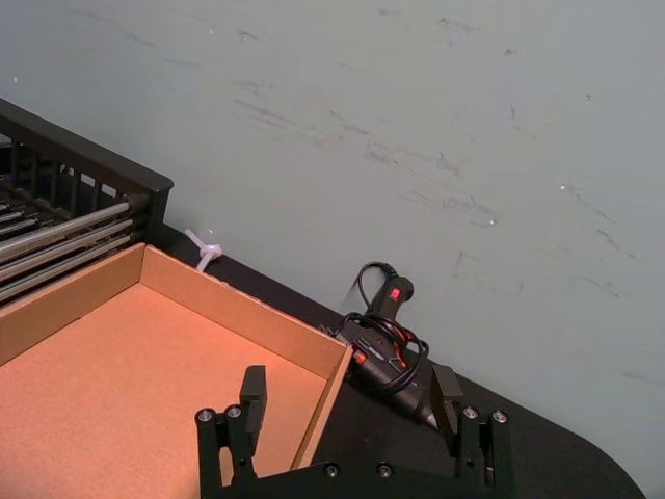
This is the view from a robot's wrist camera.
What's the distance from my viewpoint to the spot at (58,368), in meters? Around 0.261 meters
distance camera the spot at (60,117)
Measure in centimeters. Around 47.3 centimeters
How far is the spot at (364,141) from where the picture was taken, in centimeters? Around 37.7 centimeters
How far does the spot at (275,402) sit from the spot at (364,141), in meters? Around 0.237 meters
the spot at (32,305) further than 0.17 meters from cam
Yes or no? Yes
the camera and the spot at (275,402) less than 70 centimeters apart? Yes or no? Yes
